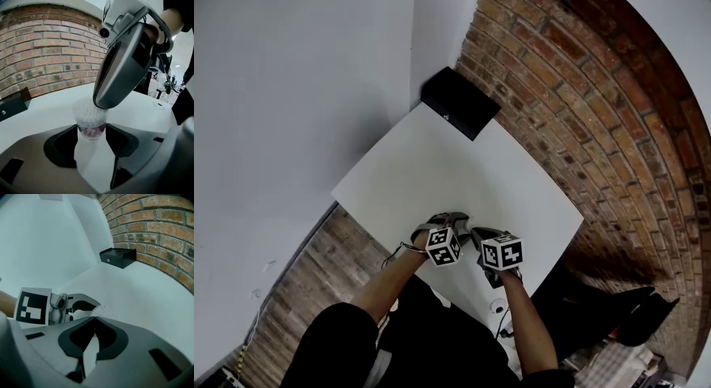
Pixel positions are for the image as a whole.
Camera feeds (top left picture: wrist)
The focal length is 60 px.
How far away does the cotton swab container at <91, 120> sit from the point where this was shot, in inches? The camera is 2.6 in from the cotton swab container at <91, 120>.
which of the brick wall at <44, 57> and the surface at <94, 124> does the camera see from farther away Looks like the brick wall at <44, 57>.
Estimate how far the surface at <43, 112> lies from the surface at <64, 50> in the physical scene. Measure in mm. Estimated: 386 mm.
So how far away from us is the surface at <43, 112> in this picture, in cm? 15.3 cm, roughly.
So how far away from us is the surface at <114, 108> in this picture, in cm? Estimated at 19.9 cm.
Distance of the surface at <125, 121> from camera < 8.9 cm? No.
